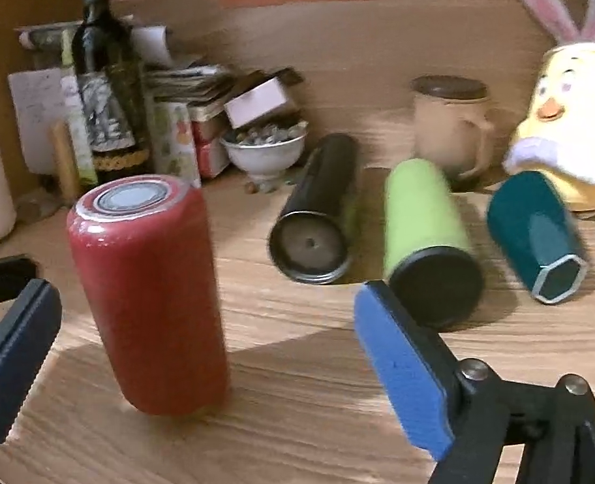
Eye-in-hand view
more distant of the beige mug at (451, 128) / the teal cup at (536, 236): The beige mug
straight-line distance the bowl at (262, 151) to the teal cup at (536, 236): 12.0 inches
the wine bottle at (109, 85) z-depth: 13.9 inches
the green tumbler at (428, 242) or the bowl at (262, 151) in front: The green tumbler
sensor-to-black tumbler at (314, 216) distance: 11.4 inches
depth reading for the spot at (44, 93): 16.4 inches
nearest to cam (the spot at (281, 14)|the spot at (457, 285)): The spot at (457, 285)
farther from viewpoint the spot at (27, 251) vs the spot at (33, 156): The spot at (33, 156)
